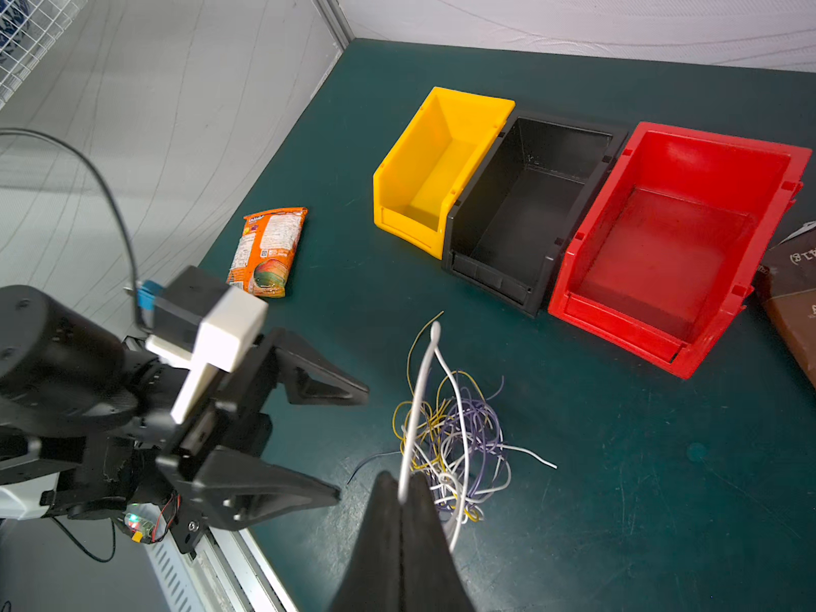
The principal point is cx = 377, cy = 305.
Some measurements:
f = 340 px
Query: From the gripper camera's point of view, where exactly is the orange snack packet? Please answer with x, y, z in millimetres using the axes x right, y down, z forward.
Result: [-206, -110, 576]
